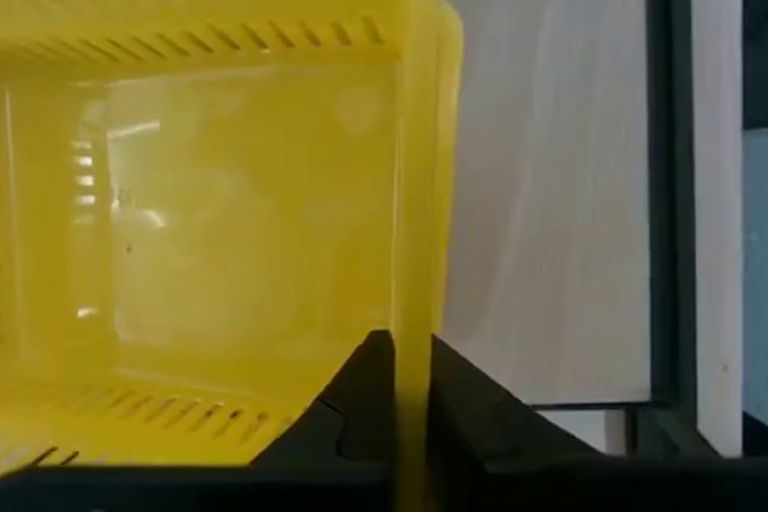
- finger alignment to the yellow basket near (x=126, y=140): left 8.4 cm, then up 2.8 cm
- distance camera to the yellow basket near (x=126, y=140): 18.5 cm
